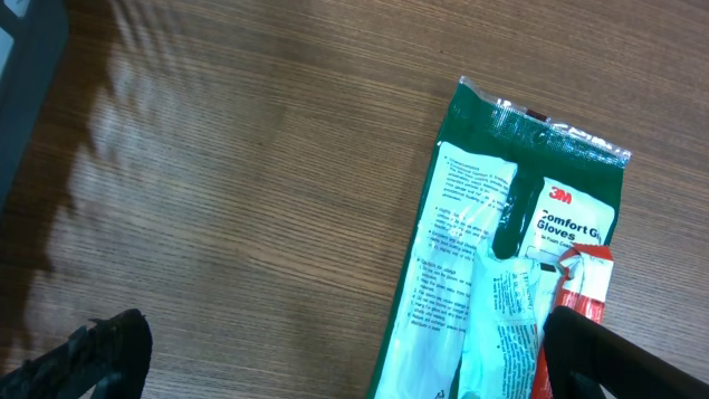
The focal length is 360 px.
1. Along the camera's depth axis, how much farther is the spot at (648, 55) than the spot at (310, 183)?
about 2.0 inches
